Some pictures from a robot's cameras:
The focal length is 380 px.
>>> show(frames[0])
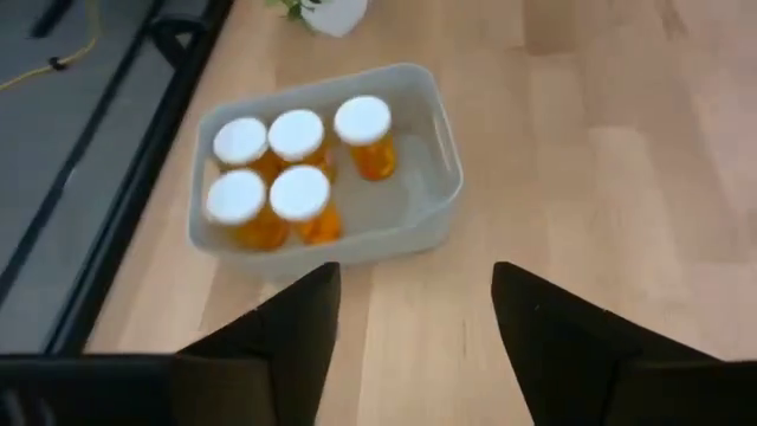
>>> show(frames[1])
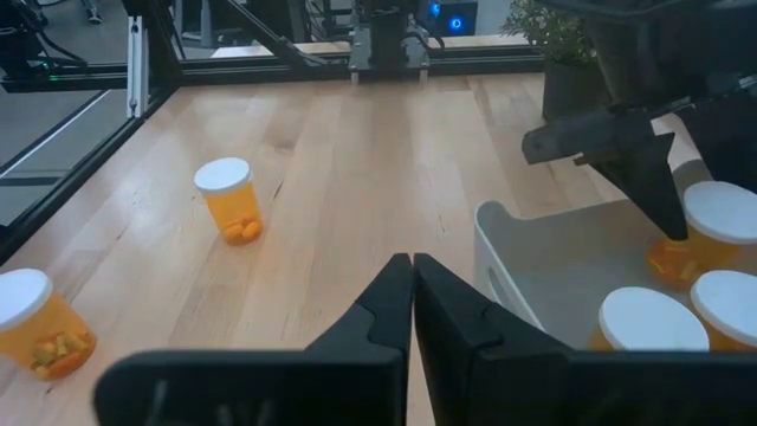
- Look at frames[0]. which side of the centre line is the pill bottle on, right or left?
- Left
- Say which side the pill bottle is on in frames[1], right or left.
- Left
